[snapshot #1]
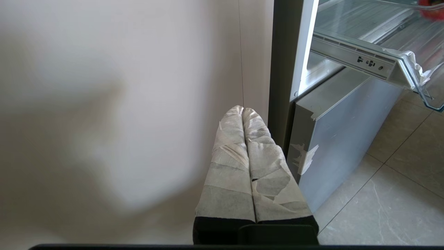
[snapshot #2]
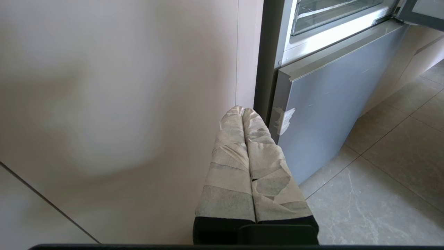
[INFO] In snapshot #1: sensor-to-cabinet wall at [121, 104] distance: 243 millimeters
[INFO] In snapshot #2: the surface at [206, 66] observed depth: 450 millimeters
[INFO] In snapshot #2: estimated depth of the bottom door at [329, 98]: 713 millimeters
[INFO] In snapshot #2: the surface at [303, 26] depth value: 583 millimeters
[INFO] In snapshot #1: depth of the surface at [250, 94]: 383 millimeters
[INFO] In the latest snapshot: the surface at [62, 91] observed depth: 318 millimeters
